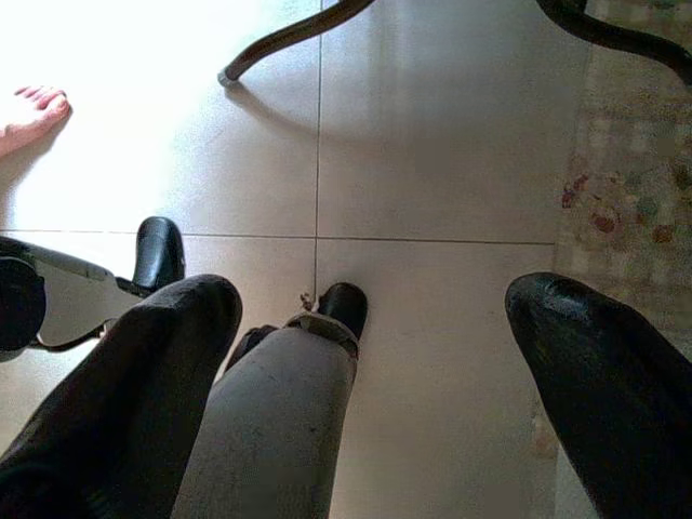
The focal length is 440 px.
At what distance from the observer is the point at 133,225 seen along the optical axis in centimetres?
64.6

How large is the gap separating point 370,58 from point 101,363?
0.601 metres

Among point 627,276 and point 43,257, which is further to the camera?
point 627,276

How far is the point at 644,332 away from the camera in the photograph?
0.069 meters

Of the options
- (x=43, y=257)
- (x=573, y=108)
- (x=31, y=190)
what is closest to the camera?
(x=43, y=257)

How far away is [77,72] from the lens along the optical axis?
2.097 ft

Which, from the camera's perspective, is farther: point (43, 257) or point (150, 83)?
point (150, 83)

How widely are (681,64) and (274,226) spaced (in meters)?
0.564

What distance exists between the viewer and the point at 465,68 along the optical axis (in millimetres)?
583

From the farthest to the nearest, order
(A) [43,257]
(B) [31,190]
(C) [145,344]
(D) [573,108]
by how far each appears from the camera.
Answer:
1. (B) [31,190]
2. (D) [573,108]
3. (A) [43,257]
4. (C) [145,344]

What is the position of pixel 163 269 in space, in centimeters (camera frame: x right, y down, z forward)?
(-24.9, 2.3, 61.1)

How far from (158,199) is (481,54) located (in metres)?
0.495

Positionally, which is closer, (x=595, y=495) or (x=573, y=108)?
(x=595, y=495)

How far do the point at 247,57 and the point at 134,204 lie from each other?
270 millimetres

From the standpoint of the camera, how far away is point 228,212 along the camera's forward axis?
2.069 ft

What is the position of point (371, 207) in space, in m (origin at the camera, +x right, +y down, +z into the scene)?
(0.040, -0.065, 0.611)

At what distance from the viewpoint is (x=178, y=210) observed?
638mm

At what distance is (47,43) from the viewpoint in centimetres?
64.1

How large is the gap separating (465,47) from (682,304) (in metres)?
0.449

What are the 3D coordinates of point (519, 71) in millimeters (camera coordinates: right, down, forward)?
(237, -243, 584)

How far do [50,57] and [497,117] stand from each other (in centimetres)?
64.7

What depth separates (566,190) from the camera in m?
0.593

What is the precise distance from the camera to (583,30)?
459 millimetres
